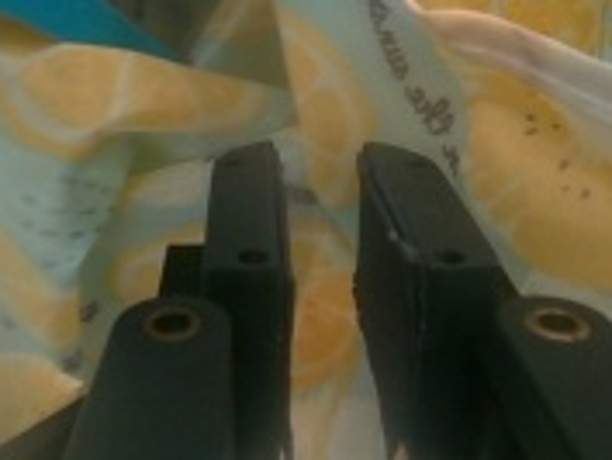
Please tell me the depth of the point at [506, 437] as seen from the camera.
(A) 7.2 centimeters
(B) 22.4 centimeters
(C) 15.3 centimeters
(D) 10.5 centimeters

A

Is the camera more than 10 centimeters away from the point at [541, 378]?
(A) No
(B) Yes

A

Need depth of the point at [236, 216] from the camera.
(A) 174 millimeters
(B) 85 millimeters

B

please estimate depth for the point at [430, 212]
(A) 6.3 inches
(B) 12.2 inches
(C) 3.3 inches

C

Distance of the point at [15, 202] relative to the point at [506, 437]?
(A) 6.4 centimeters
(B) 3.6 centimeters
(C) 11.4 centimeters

A

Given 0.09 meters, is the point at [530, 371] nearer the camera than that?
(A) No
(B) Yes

B

